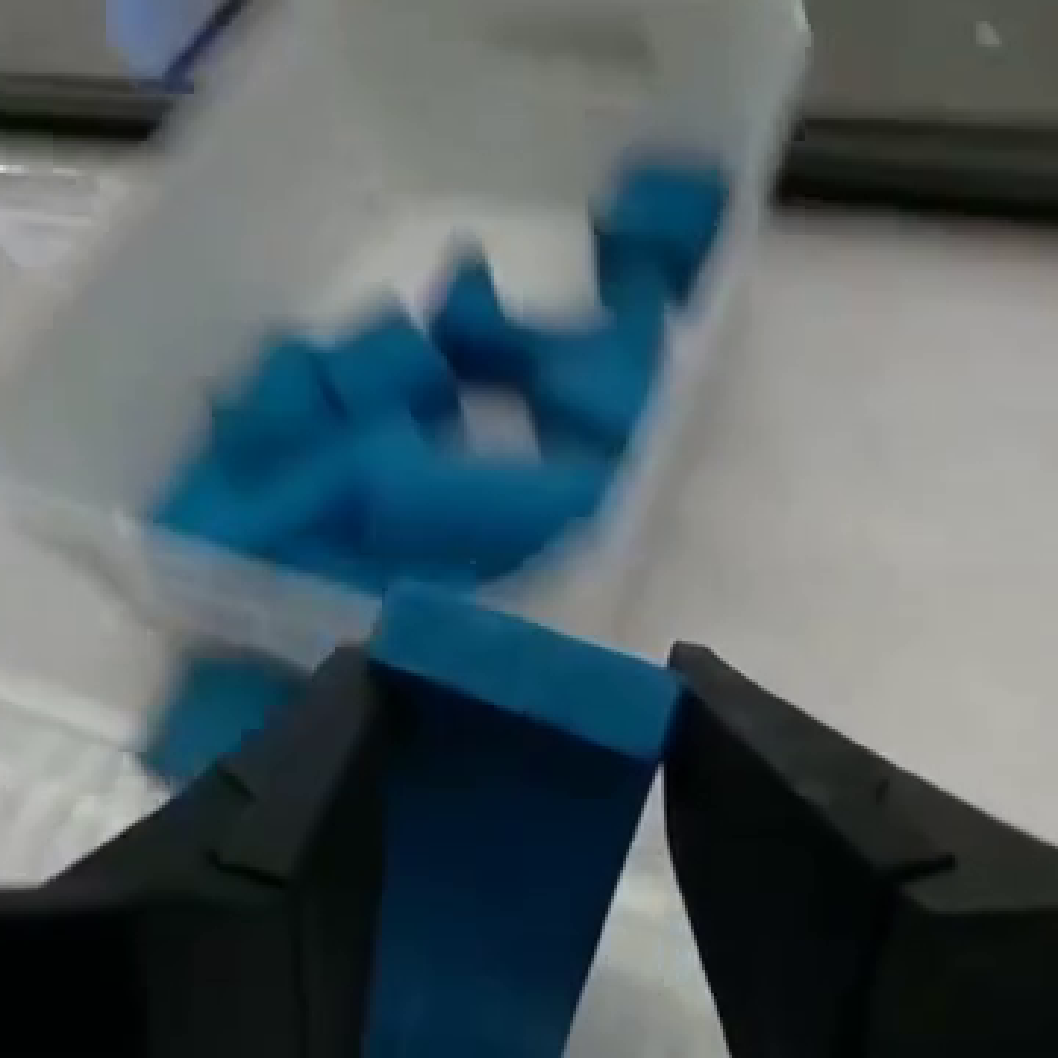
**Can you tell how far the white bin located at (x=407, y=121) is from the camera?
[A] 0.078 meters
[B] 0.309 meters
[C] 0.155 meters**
B

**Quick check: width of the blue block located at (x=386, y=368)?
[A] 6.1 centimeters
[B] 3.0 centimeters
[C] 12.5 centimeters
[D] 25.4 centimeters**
B

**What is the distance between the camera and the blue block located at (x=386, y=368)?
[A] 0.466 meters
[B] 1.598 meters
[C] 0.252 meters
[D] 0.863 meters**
C

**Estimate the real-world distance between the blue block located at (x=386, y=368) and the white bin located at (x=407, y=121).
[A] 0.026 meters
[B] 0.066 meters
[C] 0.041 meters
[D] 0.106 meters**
D

